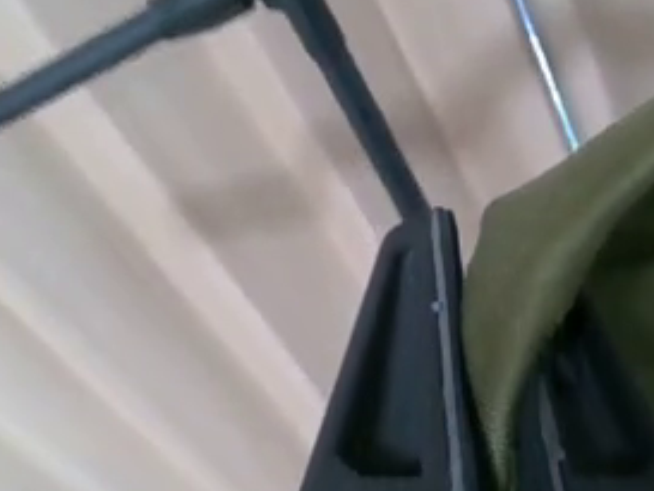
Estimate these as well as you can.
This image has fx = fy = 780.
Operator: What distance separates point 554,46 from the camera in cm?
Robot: 66.1 centimeters
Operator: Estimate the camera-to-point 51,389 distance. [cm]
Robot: 101.3 centimeters
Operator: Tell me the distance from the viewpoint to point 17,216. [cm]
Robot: 85.7 centimeters
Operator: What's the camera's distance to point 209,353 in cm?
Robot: 96.7 centimeters
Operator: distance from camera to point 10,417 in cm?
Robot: 105.6 centimeters
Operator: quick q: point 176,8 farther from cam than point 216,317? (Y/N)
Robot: N
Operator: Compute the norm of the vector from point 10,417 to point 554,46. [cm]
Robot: 82.8 centimeters
